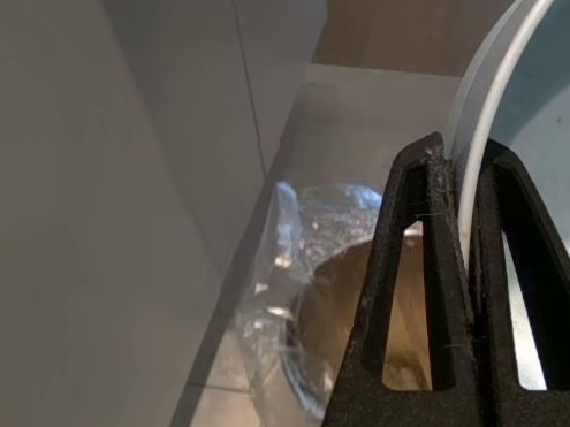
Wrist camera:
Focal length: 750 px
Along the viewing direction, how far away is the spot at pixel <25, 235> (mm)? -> Roughly 467 millimetres
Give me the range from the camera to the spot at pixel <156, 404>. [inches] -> Roughly 27.6 inches
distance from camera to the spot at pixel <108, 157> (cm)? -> Roughly 55.2 centimetres
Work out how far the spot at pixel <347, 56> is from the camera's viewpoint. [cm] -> Roughly 121.5 centimetres
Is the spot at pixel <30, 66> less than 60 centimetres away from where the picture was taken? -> Yes
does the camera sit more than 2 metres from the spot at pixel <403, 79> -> No
